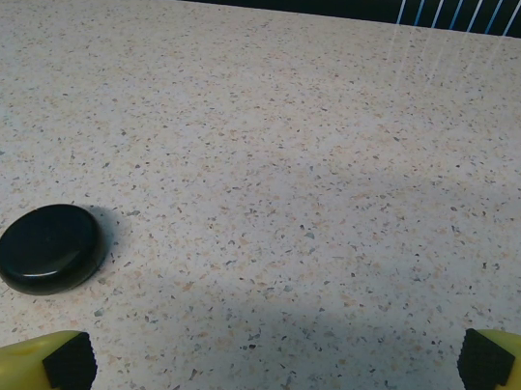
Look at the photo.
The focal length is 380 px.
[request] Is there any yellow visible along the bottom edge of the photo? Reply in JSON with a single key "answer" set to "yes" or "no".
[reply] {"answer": "yes"}
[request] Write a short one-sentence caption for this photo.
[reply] A smooth, dark round object rests on a tabletop in front of a gripper.
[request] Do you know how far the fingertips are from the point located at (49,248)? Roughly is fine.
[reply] 14 centimetres
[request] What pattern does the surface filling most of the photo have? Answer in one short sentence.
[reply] It is pale with small grey, tan and dark speckles.
